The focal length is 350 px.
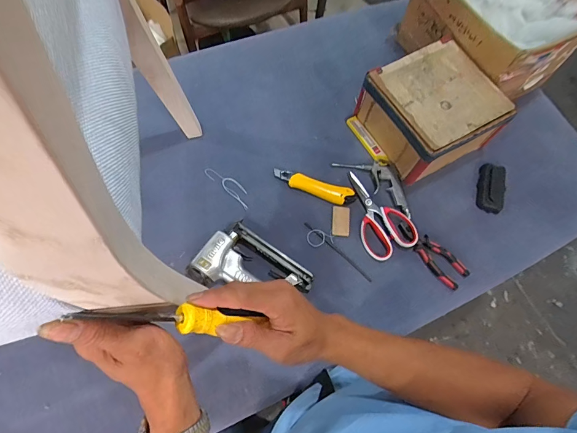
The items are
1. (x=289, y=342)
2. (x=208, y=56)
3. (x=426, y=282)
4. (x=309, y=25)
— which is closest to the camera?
(x=289, y=342)

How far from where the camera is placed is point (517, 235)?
77.5cm

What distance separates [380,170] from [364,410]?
506 mm

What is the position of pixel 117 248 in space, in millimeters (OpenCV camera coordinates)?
(-103, 19, 212)

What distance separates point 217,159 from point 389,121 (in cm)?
36.3

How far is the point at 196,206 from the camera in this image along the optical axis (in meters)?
0.706

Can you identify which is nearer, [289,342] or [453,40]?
[289,342]

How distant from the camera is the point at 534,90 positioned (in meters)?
0.891

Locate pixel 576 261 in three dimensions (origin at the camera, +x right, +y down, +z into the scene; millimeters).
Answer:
(1197, 188, 1472)

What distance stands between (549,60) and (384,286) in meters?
0.645

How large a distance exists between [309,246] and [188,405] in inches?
16.72

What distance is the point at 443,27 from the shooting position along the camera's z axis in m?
0.792

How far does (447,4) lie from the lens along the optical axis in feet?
2.478

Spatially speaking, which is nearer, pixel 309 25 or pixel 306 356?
pixel 306 356

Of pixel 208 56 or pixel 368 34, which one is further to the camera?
pixel 368 34

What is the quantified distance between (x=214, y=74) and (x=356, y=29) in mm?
424

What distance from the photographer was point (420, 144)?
67.3 cm

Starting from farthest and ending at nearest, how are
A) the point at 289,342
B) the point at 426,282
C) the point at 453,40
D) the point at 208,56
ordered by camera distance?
1. the point at 208,56
2. the point at 453,40
3. the point at 426,282
4. the point at 289,342

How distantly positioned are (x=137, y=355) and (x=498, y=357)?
5.103 feet

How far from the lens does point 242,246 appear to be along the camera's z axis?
67.2 centimetres

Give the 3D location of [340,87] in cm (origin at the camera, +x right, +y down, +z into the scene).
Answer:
(12.8, -31.6, 87.1)

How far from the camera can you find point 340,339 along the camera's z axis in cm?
36.4

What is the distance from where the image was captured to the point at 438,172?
73.4cm
